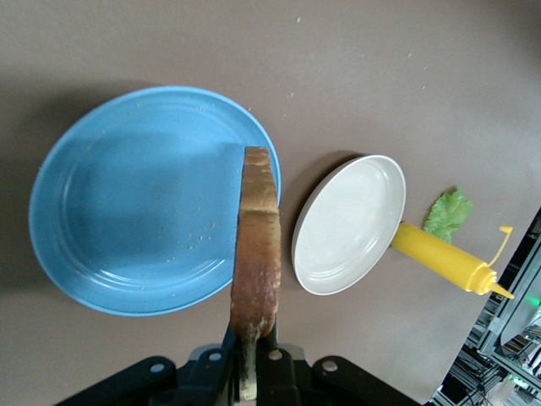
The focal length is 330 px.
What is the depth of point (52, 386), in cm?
29.6
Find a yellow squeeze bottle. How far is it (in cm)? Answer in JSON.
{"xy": [459, 266], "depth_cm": 47.5}
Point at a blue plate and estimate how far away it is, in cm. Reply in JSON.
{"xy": [136, 194], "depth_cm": 25.9}
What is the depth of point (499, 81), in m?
0.563
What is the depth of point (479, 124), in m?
0.586
